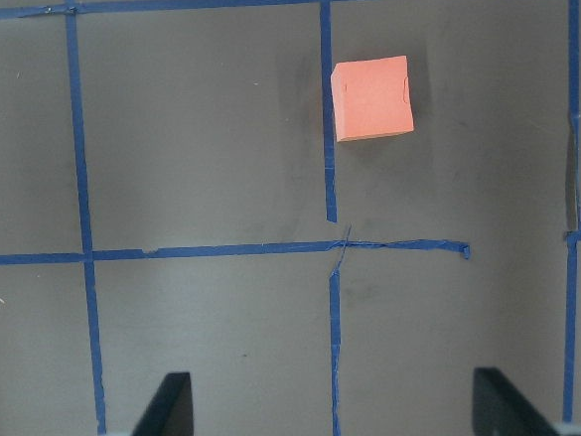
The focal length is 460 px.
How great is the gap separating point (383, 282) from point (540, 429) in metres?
0.353

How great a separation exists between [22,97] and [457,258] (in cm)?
45.2

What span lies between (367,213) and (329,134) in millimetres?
86

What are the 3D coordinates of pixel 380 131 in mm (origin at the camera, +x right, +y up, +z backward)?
(77, 73, -390)

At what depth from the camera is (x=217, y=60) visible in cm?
43.9

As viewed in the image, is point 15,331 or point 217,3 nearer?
point 217,3

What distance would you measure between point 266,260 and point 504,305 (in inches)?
9.55

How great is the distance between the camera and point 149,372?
1.555 ft

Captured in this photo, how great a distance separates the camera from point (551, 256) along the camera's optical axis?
45.6 centimetres

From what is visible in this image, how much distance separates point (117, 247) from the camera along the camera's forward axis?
0.460 meters

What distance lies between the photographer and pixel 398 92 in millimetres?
388

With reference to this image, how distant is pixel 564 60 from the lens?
1.424 ft

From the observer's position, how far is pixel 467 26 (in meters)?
0.433

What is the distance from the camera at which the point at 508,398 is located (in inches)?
4.84

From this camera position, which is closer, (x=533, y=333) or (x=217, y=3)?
(x=217, y=3)

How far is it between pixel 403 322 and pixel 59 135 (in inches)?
15.20

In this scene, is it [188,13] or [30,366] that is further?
[30,366]

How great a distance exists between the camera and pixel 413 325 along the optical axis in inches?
18.32

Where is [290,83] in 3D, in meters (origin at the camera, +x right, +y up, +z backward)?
(0.000, 0.128, -0.441)

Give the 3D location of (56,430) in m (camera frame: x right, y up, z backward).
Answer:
(-0.244, -0.222, -0.482)

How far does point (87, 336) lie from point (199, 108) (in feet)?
0.838
